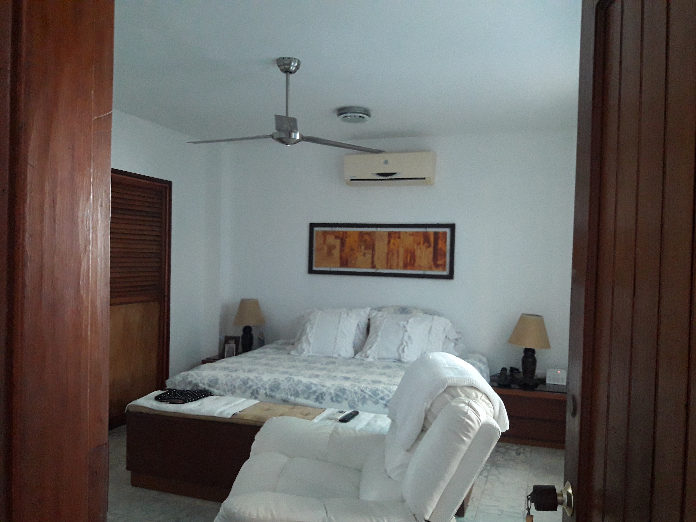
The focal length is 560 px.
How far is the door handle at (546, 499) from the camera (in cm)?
108.0
